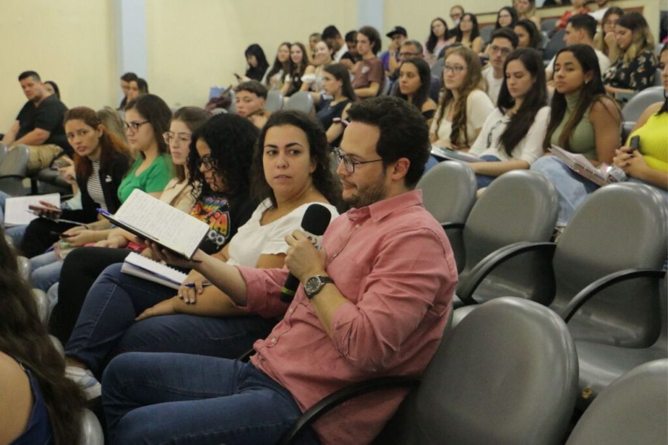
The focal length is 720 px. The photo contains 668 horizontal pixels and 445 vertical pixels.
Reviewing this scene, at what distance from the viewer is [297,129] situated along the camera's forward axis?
2.22 meters

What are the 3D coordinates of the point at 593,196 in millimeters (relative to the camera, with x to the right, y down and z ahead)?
(848, -86, 2354)

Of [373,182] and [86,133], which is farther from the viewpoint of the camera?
[86,133]

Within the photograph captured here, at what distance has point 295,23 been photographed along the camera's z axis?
402 inches

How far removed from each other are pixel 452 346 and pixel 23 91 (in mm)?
6814

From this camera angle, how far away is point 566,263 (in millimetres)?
2400

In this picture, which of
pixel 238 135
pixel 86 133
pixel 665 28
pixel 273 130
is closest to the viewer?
pixel 273 130

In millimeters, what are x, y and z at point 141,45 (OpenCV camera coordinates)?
(-2307, -2120, 8609)

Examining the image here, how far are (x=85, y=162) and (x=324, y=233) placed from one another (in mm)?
2299

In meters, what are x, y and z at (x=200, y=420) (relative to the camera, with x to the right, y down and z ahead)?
(-0.28, 0.41, 1.49)

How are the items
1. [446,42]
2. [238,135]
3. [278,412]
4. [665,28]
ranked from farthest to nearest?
1. [446,42]
2. [665,28]
3. [238,135]
4. [278,412]

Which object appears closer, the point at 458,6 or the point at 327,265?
the point at 327,265

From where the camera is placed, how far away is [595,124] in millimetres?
3264

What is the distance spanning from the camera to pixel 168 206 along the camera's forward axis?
194 cm

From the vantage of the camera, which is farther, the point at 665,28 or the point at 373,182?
the point at 665,28

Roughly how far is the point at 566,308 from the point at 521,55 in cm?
191

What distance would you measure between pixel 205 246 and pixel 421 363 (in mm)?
1196

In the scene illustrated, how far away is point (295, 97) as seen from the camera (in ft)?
21.6

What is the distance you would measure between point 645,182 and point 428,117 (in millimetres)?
1912

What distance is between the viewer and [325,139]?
2.28 metres

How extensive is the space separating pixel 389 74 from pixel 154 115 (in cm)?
462

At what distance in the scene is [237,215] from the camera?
8.34 feet

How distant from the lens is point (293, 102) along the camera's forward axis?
21.5 feet
